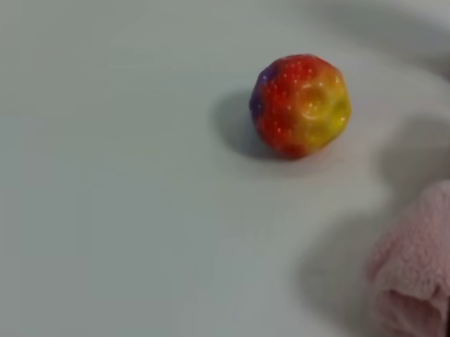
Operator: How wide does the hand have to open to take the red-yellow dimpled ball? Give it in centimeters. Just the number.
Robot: 6.4
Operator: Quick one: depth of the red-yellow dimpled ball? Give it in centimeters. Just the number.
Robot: 42.9
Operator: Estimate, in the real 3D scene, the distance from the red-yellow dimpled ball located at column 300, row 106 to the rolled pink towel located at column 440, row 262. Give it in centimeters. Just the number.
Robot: 13.3
